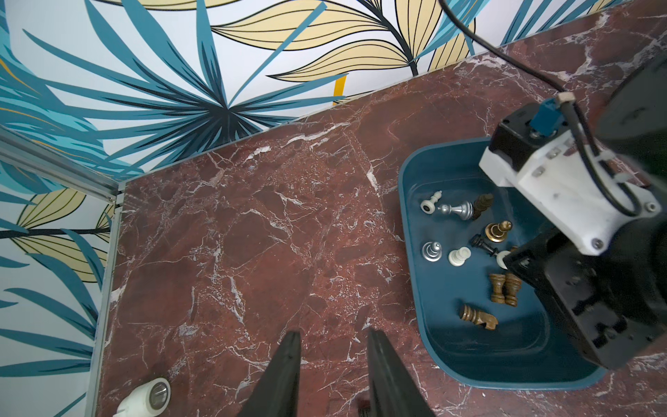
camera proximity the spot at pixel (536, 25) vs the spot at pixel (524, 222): The spot at pixel (524, 222)
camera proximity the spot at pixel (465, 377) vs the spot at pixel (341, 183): The spot at pixel (465, 377)
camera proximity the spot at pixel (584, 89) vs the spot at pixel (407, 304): The spot at pixel (407, 304)
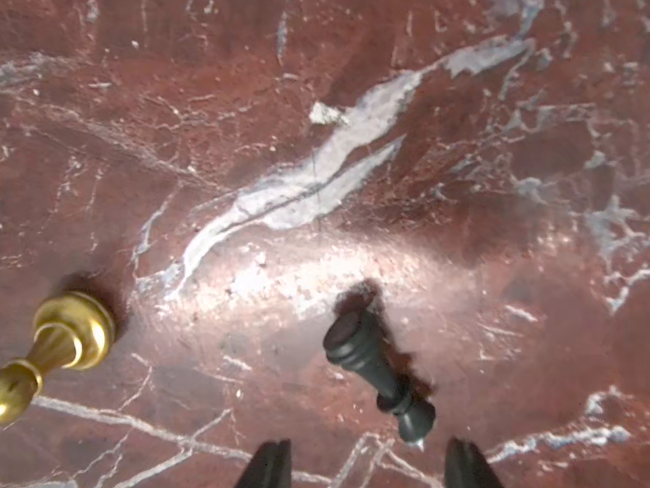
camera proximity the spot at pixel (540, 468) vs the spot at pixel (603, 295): The spot at pixel (603, 295)
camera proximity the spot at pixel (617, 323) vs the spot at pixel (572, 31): The spot at pixel (572, 31)
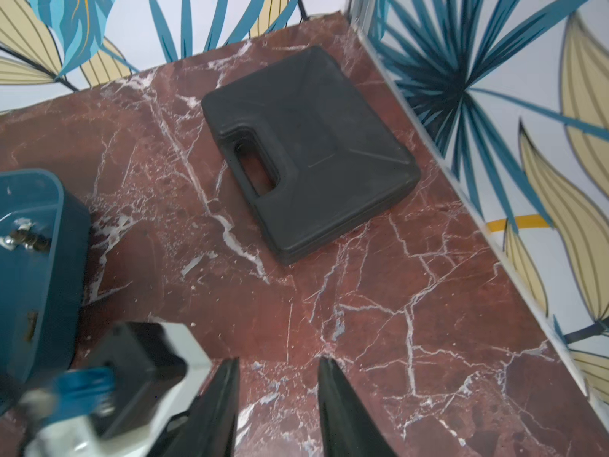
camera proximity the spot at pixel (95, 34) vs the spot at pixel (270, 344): The spot at pixel (270, 344)
